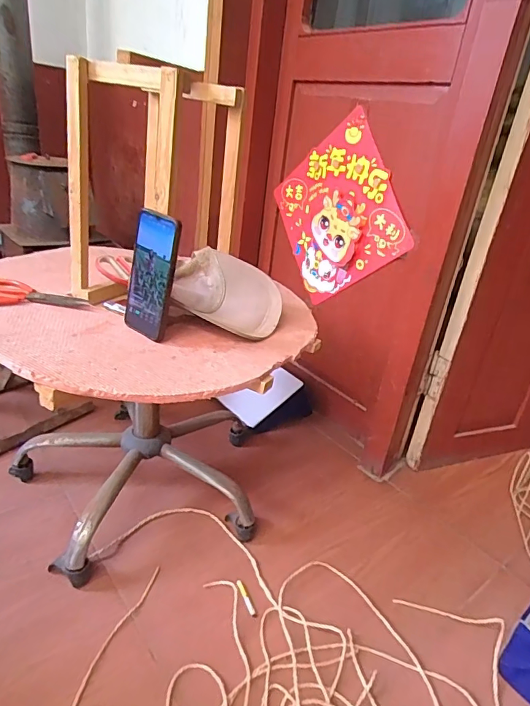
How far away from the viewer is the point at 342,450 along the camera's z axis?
111.0 cm

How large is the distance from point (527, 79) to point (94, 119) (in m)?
1.11

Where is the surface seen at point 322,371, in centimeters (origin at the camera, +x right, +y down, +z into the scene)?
(15.1, 4.9, 119.3)

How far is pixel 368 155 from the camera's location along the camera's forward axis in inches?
37.53

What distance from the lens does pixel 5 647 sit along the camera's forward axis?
62.7cm

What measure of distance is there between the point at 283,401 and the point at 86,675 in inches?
26.07

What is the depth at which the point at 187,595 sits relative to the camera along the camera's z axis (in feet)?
2.38

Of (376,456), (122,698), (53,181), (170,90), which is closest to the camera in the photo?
(170,90)

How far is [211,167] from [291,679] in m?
1.03

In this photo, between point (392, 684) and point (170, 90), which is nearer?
point (170, 90)

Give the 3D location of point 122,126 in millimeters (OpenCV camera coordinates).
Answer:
(-413, -657, 1328)

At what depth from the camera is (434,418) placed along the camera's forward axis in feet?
3.30

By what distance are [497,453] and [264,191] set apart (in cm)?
88.1

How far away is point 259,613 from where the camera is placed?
28.05 inches

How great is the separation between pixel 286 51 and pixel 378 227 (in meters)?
0.43

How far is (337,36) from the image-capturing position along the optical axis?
0.94m

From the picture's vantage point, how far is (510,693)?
0.65m

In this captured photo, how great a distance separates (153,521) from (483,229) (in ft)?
2.66

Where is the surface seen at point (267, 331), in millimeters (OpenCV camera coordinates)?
(4, -33, 699)

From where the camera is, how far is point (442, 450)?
1.06m

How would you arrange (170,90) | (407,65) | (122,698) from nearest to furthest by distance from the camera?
(170,90) < (122,698) < (407,65)

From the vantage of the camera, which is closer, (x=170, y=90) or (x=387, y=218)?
(x=170, y=90)

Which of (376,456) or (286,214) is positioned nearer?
(376,456)
